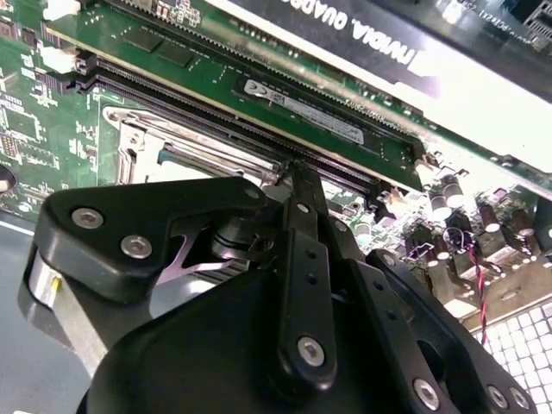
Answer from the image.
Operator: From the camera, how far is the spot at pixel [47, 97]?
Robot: 6.2 inches.
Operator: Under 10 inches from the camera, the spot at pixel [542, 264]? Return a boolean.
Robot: True
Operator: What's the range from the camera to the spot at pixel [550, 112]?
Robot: 2.4 inches.
